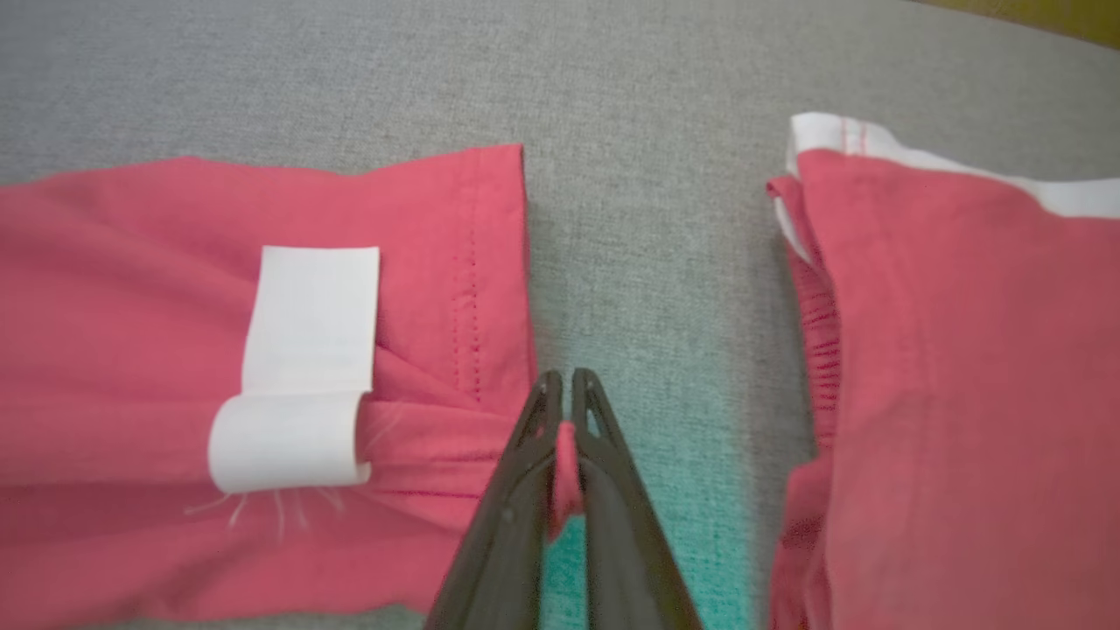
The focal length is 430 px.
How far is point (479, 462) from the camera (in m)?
0.09
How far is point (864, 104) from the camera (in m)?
0.15
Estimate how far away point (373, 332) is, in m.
0.09
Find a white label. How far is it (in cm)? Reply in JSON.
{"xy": [306, 350], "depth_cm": 9.1}
